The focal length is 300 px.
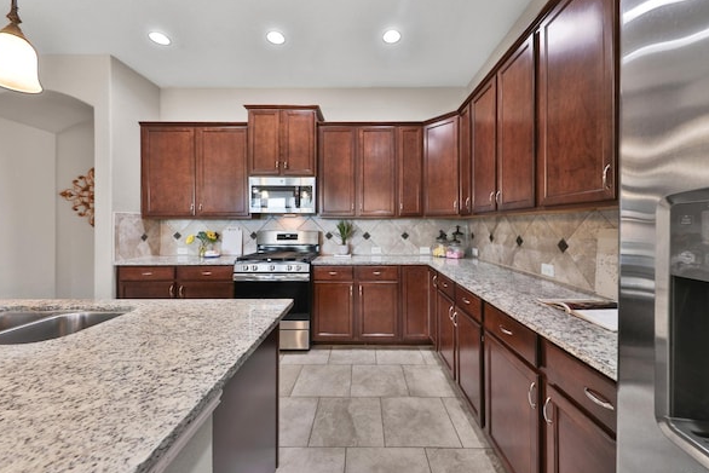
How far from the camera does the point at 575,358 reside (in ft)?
3.37

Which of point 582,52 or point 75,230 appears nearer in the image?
point 582,52

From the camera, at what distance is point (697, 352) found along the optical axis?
56 centimetres

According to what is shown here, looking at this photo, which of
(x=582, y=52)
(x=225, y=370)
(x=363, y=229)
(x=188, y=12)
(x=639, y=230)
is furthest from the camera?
(x=363, y=229)

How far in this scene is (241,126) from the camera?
343cm

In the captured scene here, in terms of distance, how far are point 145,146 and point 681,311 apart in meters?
4.30

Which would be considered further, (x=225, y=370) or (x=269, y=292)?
(x=269, y=292)

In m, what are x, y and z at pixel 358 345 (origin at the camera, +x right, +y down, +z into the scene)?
(0.04, 1.17, 3.25)

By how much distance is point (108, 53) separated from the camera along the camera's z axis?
117 inches

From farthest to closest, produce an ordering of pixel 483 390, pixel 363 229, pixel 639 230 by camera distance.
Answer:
pixel 363 229, pixel 483 390, pixel 639 230

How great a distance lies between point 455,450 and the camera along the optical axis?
5.84 feet

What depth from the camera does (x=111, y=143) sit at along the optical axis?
118 inches

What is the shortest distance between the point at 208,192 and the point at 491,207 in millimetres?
3008

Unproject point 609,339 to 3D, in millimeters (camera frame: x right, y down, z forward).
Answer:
(876, 354, 1045)

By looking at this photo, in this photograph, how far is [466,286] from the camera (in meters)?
1.99

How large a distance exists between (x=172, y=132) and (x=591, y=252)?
4.08 meters

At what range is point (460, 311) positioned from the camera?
86.9 inches

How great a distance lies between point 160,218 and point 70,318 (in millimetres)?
2500

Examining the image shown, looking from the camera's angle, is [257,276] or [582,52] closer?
[582,52]

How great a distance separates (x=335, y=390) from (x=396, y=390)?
0.48m

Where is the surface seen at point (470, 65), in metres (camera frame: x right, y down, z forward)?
(1.24, -1.83, 3.19)

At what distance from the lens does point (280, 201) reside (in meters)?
3.40

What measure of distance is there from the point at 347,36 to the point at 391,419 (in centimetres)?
313
